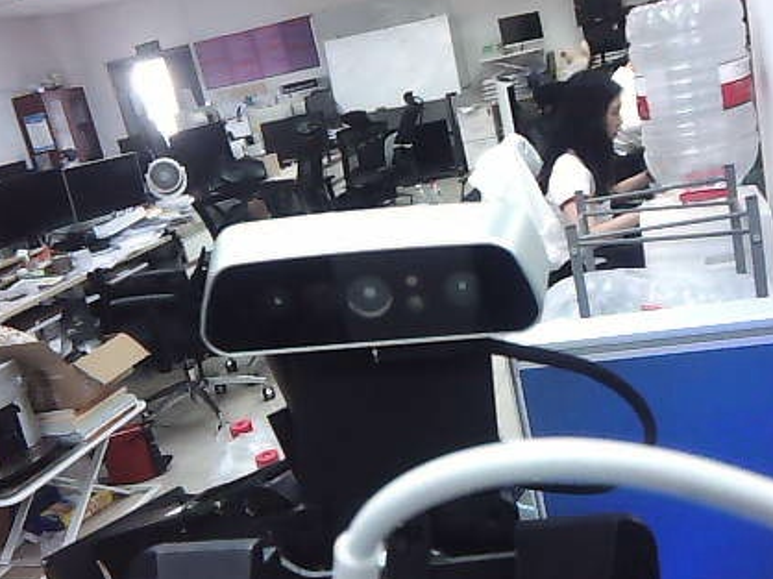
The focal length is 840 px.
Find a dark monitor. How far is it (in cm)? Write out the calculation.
Location: (106, 185)
Endpoints: (69, 195), (142, 177)
Apparent span = sqrt((142 - 69)^2 + (195 - 177)^2) = 75 px
Physical span ≈ 37.6 cm
Distance from the camera = focal length * physical span / apparent span = 840 * 37.6 / 75 = 421.1 cm
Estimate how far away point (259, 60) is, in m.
6.036
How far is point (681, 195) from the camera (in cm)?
186.2
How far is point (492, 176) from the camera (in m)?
2.691
